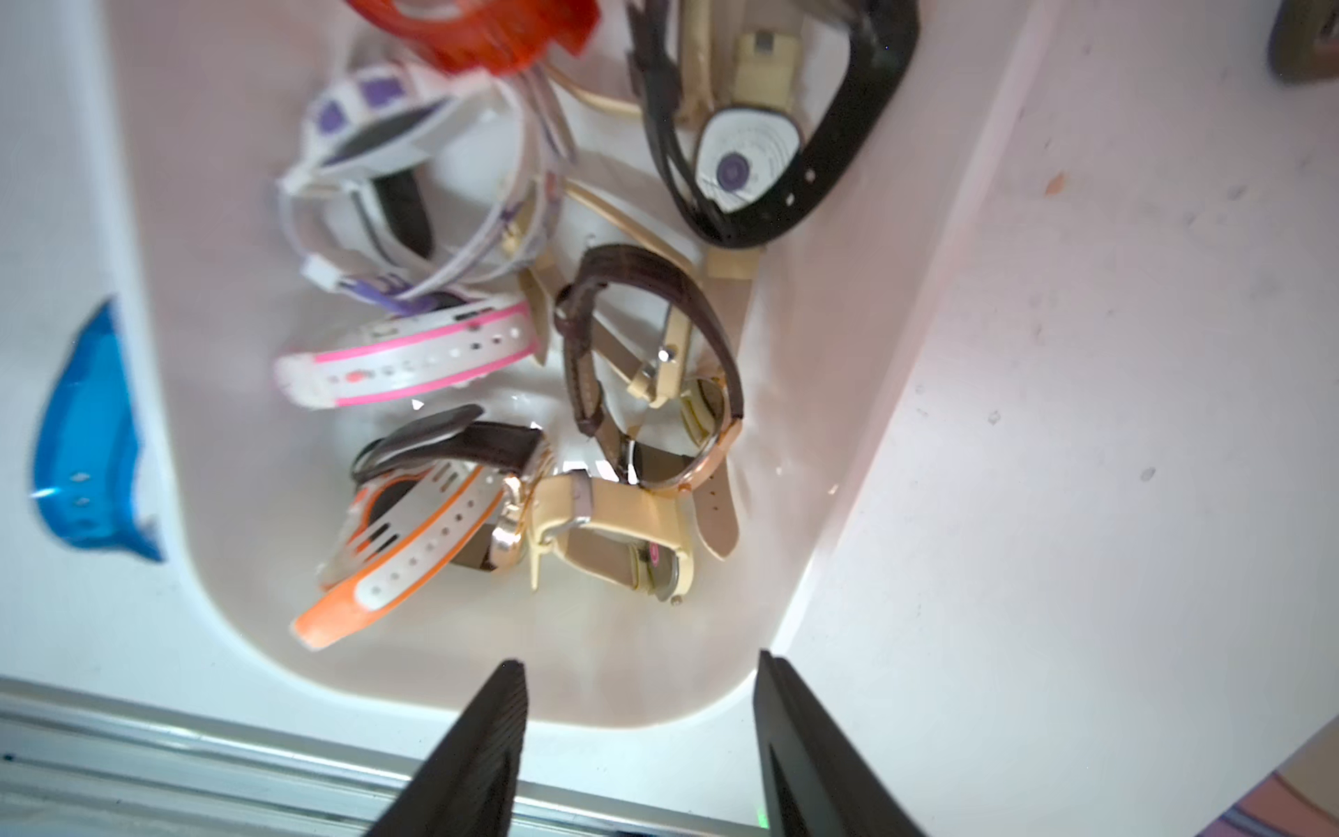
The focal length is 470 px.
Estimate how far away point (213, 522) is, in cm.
12.1
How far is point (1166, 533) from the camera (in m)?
0.207
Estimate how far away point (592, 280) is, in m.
0.117
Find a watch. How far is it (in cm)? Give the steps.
Position in the image: (406, 356)
Edge pixels: (292, 401), (531, 308)
Apparent span = sqrt((531 - 292)^2 + (401 - 308)^2) = 256 px
Actual span: about 6.8 cm
Depth = focal length * actual span / apparent span = 470 * 6.8 / 256 = 12.5 cm
